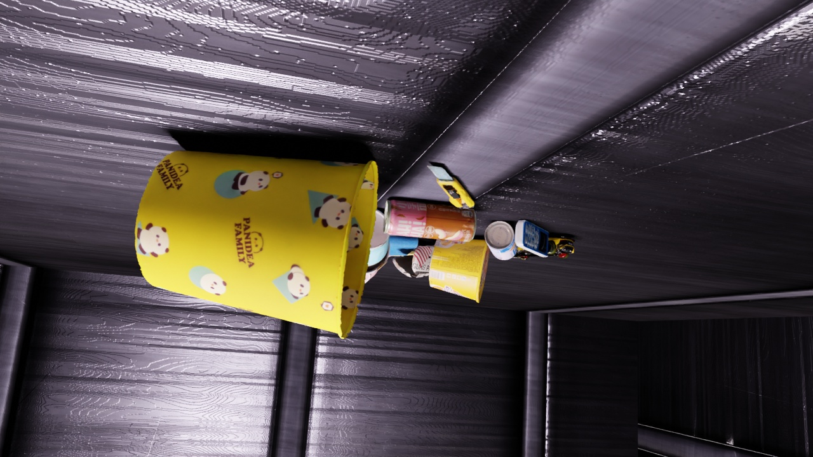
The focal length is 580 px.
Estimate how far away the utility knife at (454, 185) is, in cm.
83.6
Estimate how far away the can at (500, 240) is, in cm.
110.7
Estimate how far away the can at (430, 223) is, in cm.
95.6
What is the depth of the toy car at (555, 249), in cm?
117.6
